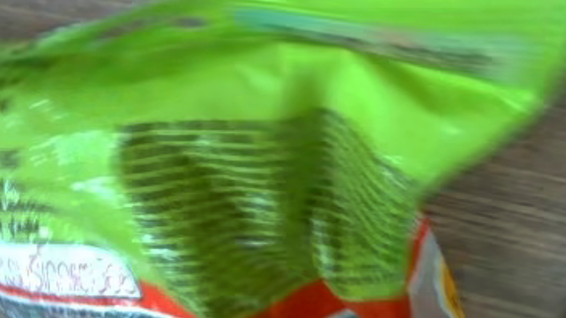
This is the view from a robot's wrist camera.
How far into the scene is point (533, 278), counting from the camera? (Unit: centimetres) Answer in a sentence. Point (533, 278) appears at a camera distance of 11.3 cm.
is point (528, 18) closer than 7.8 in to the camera Yes.
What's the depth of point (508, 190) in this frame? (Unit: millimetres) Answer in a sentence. From where the picture was taken, point (508, 190) is about 107 mm away.
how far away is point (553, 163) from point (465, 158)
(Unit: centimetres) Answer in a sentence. Taking depth into account, point (465, 158) and point (553, 163) are 1.8 cm apart.
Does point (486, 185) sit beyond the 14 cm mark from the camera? No.
